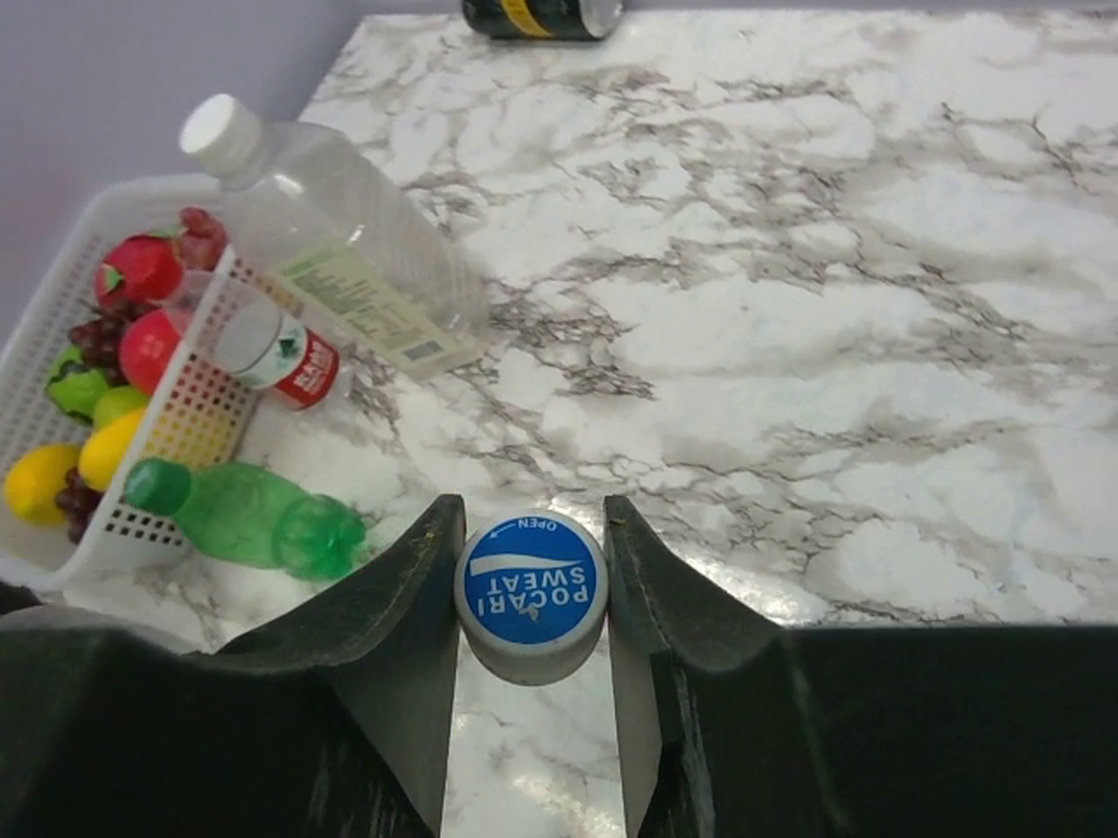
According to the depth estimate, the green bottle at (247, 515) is 41.1cm from the camera.
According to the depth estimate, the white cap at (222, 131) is 34.2cm from the camera.
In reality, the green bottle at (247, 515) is 5.9cm wide.
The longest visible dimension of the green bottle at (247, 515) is 15.7cm.
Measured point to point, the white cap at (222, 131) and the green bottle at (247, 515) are 21.5cm apart.
